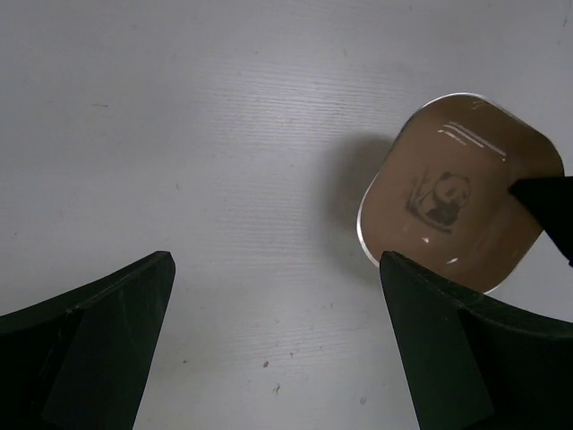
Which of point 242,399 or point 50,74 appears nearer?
point 50,74

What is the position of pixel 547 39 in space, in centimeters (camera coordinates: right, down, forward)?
(26.3, -18.3, 35.3)

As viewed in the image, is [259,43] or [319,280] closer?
[259,43]

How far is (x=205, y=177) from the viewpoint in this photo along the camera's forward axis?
0.933ft

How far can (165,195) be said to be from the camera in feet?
0.913

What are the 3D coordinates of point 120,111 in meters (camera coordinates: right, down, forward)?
(-0.128, -0.083, 0.265)

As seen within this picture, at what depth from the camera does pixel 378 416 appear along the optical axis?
0.344 metres

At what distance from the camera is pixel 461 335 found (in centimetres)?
8.2

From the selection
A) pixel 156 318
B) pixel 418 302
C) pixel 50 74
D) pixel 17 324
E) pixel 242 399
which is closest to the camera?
pixel 17 324

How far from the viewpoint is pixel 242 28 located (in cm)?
28.0

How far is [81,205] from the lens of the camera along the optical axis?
0.867ft

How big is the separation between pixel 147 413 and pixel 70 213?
175 mm

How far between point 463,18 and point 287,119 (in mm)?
200

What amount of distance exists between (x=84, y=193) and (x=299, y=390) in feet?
0.816

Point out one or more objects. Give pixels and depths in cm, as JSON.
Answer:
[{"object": "plate", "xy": [457, 193], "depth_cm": 29.6}]

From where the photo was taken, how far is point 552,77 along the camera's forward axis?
359 mm

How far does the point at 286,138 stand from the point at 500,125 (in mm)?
164

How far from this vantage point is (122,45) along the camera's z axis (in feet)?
0.857
